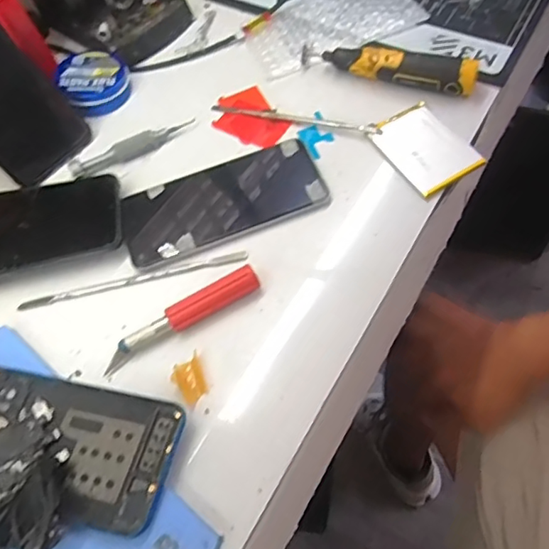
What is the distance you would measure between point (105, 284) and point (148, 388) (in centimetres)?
9.1

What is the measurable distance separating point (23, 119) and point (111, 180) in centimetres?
9.4

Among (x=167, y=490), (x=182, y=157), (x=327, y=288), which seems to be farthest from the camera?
(x=182, y=157)

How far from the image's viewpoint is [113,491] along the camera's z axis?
0.351m

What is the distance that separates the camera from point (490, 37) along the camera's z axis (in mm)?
497

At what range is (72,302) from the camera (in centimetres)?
43.5

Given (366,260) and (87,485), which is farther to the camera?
(366,260)

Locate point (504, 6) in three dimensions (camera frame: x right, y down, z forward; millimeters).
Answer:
(239, -279, 526)

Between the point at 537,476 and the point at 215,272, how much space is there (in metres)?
0.345

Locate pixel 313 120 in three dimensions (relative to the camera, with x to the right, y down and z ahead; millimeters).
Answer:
(36, -138, 482)

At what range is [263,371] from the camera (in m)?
0.387

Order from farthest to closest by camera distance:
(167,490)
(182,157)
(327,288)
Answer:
(182,157) > (327,288) > (167,490)

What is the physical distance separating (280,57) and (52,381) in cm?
34.6

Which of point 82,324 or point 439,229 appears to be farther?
point 439,229

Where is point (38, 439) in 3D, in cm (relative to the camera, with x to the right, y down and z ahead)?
(-14.1, 10.0, 37.3)

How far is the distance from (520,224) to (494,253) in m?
0.085

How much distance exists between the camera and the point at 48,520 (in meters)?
0.336

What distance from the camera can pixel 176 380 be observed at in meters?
0.380

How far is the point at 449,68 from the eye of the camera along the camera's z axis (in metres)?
0.457

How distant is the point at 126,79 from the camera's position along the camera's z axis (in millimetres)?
540

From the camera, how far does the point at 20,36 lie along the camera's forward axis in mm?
508

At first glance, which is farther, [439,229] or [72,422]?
[439,229]

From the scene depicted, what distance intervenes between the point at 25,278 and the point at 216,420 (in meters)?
0.187
